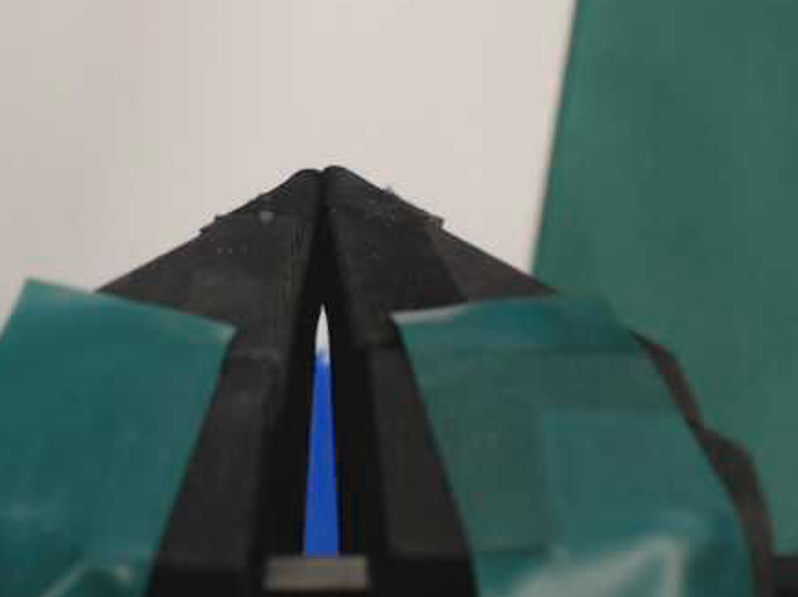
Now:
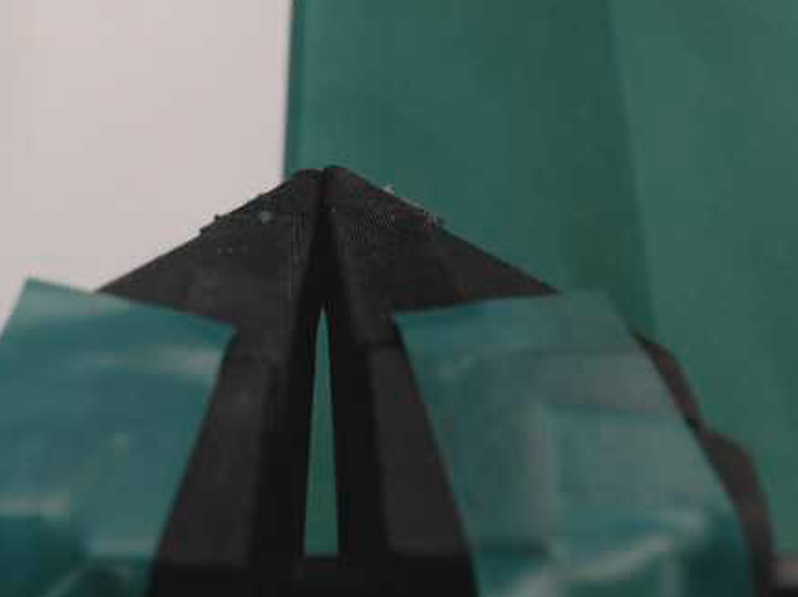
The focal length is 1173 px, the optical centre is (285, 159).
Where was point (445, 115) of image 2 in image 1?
[726, 104]
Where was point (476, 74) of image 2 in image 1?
[765, 64]
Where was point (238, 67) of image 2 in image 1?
[515, 18]
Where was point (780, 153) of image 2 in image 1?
out of view
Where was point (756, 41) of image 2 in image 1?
out of view
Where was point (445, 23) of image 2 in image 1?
[739, 0]
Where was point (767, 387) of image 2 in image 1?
out of view
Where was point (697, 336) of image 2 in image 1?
out of view
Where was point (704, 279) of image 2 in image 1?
out of view
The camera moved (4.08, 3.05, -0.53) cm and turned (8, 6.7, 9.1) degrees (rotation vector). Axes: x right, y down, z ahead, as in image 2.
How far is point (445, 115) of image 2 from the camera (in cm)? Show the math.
Same point in image 1: (726, 104)
Lens distortion: small
With the camera's turn undone = (726, 104) rotated by (-8, -6.7, -9.1) degrees = (575, 211)
Disparity in x = 575 - 445 = 130 px
Pixels from centre = 575 - 285 = 290 px
Depth = (focal length * move right - pixels from centre * move ahead) / disparity = (1173 * 4.08 - 290 * (-0.53)) / 130 = (4785.84 - (-153.7)) / 130 = 4939.54 / 130 = 38.0 cm
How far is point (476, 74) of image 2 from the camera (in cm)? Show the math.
Same point in image 1: (765, 64)
Lens distortion: small
With the camera's turn undone = (765, 64) rotated by (-8, -6.7, -9.1) degrees = (603, 167)
Disparity in x = 603 - 476 = 127 px
Pixels from centre = 603 - 285 = 318 px
Depth = (focal length * move right - pixels from centre * move ahead) / disparity = (1173 * 4.08 - 318 * (-0.53)) / 127 = (4785.84 - (-168.54)) / 127 = 4954.38 / 127 = 39.0 cm
